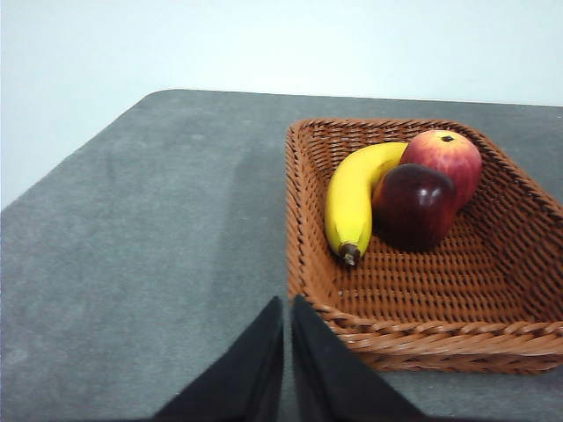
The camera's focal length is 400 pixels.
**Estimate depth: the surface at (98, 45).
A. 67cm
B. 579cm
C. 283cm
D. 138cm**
A. 67cm

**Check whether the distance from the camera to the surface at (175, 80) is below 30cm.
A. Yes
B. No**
B. No

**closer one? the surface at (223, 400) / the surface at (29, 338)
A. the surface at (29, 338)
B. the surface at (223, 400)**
B. the surface at (223, 400)

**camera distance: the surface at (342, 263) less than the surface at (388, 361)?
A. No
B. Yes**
A. No

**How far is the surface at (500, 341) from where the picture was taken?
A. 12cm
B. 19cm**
B. 19cm

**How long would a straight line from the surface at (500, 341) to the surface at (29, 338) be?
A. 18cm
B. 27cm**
B. 27cm

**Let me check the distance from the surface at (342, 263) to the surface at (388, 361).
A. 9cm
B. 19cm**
A. 9cm

